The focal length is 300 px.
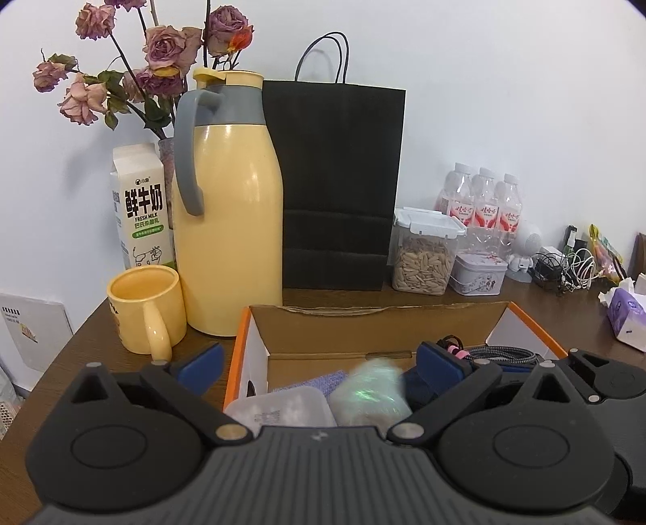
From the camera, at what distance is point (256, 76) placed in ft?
0.936

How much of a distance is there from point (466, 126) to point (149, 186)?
1.905 feet

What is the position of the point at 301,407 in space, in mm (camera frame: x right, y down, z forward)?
(-11, 78, 158)

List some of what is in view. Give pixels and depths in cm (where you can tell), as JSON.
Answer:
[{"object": "black paper bag", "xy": [335, 186], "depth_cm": 44.5}, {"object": "yellow mug", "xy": [143, 307], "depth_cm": 27.8}, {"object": "tin", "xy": [479, 275], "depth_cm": 49.0}, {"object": "seed container", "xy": [424, 255], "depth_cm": 47.2}, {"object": "clear plastic lidded container", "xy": [279, 408]}, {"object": "tissue pack", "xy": [626, 315]}]

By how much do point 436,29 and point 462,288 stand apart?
513 mm

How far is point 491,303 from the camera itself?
33.7 cm

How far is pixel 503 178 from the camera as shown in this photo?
553 millimetres

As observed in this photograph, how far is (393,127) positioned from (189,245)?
32.3 cm

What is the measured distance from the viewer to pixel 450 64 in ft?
1.480

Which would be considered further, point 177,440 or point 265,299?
point 265,299

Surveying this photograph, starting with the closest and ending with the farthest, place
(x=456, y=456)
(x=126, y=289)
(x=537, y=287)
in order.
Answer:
(x=456, y=456), (x=126, y=289), (x=537, y=287)

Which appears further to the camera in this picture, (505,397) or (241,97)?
(241,97)

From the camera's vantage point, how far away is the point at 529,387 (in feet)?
0.226

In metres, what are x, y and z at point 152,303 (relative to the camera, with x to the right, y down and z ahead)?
(-0.179, 0.036, 0.283)

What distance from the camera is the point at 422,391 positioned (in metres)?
0.238

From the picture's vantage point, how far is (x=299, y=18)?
40.9 cm

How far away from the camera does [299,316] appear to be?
1.021 feet

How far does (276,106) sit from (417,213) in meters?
0.298
